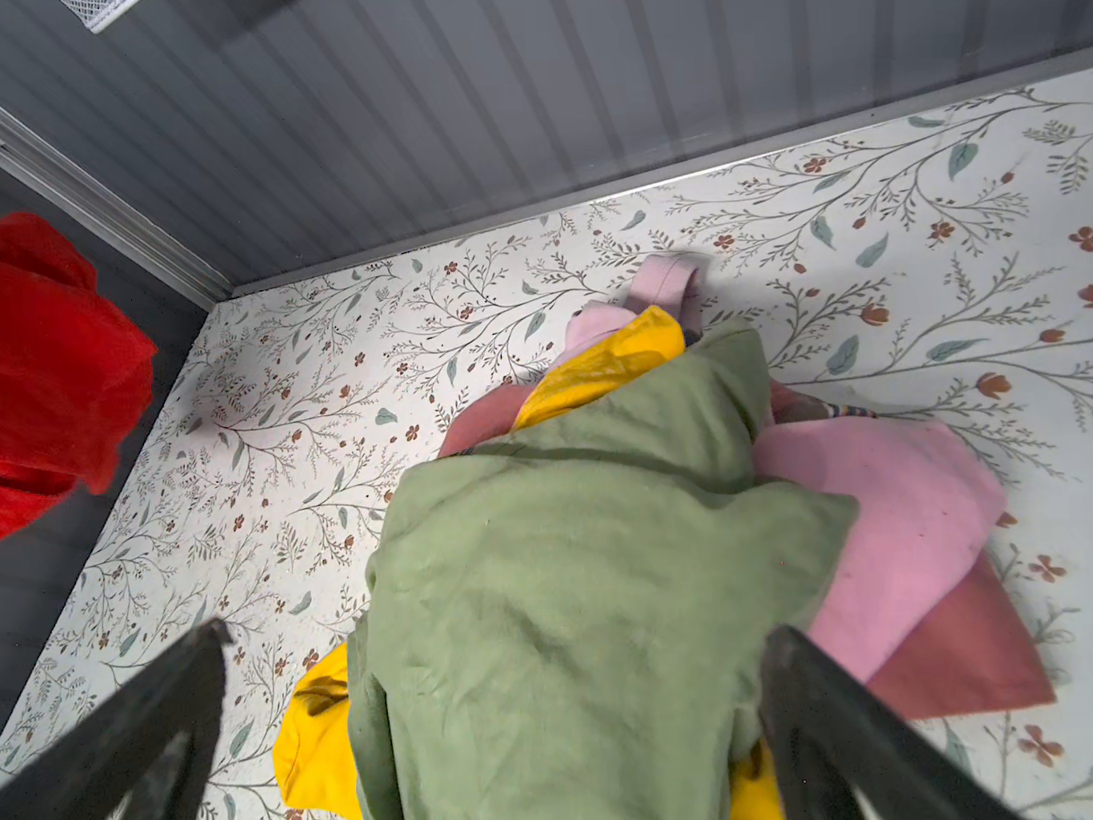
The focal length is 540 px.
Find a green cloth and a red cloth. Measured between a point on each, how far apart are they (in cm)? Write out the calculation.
Green cloth: pixel (589, 568), depth ≈ 23.7 cm
Red cloth: pixel (962, 665), depth ≈ 24.5 cm
Gap across the image ≈ 17.7 cm
Depth gap = 24.5 - 23.7 = 0.8 cm
Total distance = √(gap across the image² + depth gap²) = √(17.7² + 0.8²) = 17.7 cm
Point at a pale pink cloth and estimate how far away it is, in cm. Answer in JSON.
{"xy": [930, 497], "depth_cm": 26.7}
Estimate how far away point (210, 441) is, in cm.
70.3
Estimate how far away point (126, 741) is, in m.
0.07
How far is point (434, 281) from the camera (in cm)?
63.2
